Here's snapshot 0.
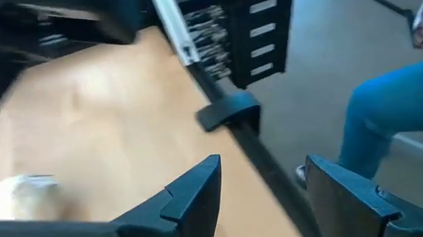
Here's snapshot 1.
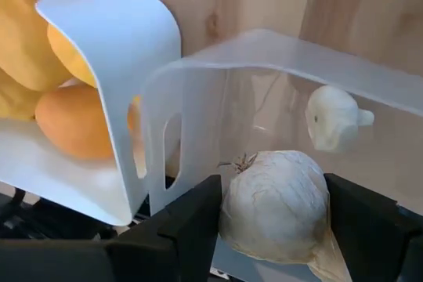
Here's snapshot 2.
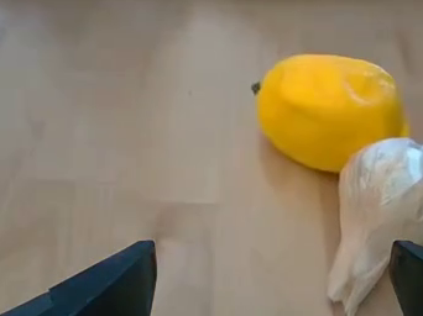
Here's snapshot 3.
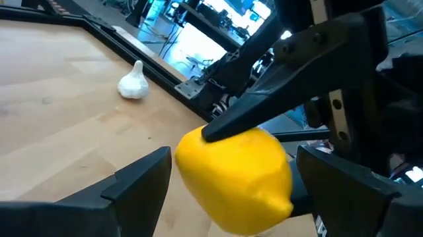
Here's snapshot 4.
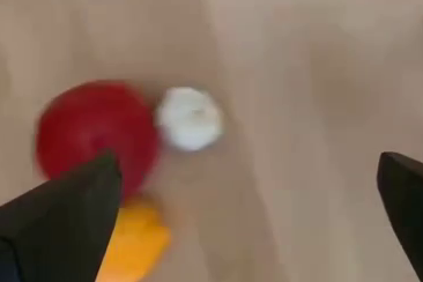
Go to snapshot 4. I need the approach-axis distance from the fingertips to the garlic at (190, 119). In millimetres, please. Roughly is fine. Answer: approximately 88mm
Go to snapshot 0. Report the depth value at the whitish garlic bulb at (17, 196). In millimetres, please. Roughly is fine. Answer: approximately 177mm
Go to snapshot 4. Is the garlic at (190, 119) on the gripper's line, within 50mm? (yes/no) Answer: yes
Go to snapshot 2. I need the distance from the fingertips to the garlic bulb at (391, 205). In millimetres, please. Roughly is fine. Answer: approximately 57mm
